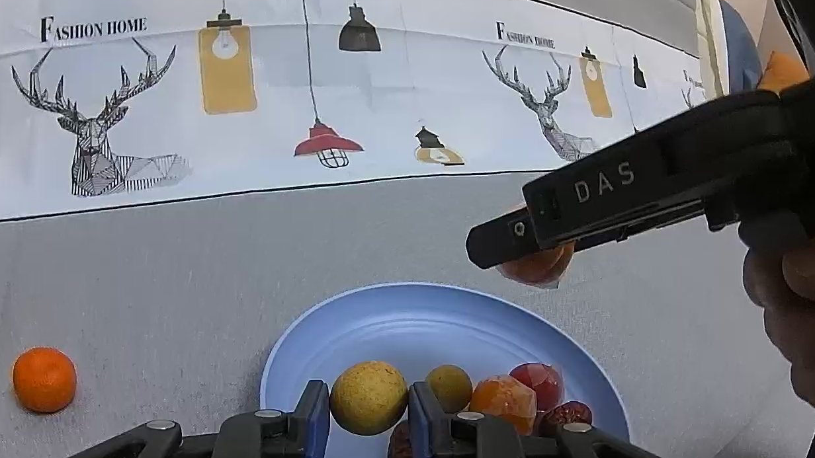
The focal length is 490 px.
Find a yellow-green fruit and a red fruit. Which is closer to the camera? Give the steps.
Yellow-green fruit: at (369, 397), depth ≈ 14.0 cm
Red fruit: at (542, 379), depth ≈ 25.6 cm
Depths: 14.0 < 25.6
Closer: yellow-green fruit
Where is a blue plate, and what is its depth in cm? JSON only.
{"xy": [409, 326], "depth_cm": 31.0}
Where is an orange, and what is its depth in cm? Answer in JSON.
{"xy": [42, 376], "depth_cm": 20.7}
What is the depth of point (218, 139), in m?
0.490
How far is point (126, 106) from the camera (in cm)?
45.7
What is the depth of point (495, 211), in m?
0.486
